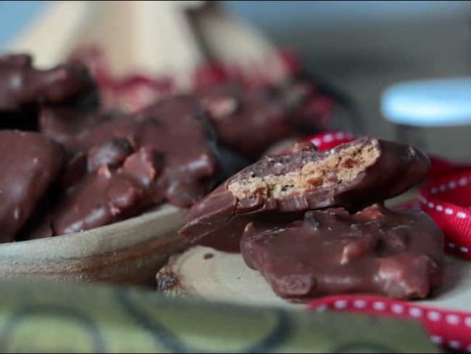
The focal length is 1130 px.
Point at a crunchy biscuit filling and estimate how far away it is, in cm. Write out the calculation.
Position in the image: (310, 174)
Edge pixels: (235, 194), (378, 155)
Size in pixels = sqrt((378 - 235)^2 + (194 - 155)^2) = 148 px
Physical size ≈ 4.2 cm
Depth = focal length * physical size / size in pixels = 1130 * 4.2 / 148 = 32.1 cm
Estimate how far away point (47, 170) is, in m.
0.348
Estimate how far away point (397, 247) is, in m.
0.303
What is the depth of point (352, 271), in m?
0.295
